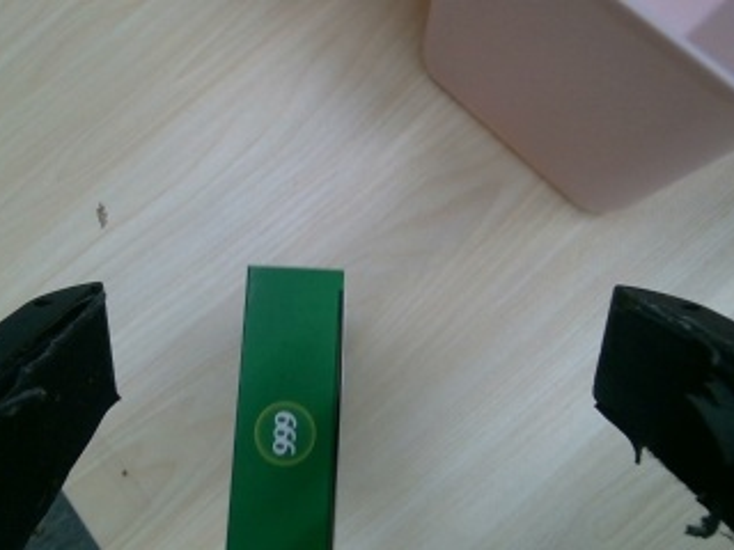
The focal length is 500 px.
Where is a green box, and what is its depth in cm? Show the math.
Position in the image: (285, 441)
Edge pixels: (236, 407), (337, 412)
Apparent size = sqrt((337 - 236)^2 + (412 - 407)^2) = 101 px
Real size: about 2.7 cm
Depth = focal length * real size / apparent size = 500 * 2.7 / 101 = 13.4 cm
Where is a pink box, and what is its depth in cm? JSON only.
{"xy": [622, 88], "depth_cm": 18.7}
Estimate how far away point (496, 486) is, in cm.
25.7
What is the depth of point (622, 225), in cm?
27.3
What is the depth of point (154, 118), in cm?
31.2
